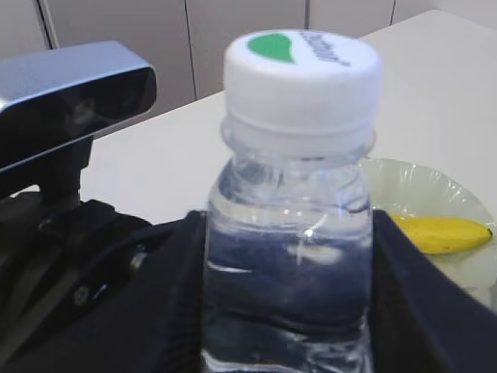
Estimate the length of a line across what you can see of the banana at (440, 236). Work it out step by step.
Real size ≈ 4.3 cm
Endpoints: (440, 253), (442, 217)
Size in the image = √((442 − 440)² + (253 − 217)²) = 36 px
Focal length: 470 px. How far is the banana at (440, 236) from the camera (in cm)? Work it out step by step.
Distance from the camera = focal length × real size / size in the image = 470 × 4.3 / 36 = 56.1 cm
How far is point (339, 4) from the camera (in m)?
1.484
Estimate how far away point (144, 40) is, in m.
1.343
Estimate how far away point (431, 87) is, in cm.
92.2
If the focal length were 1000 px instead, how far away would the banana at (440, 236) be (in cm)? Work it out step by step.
Distance from the camera = focal length × real size / size in the image = 1000 × 4.3 / 36 = 119.4 cm
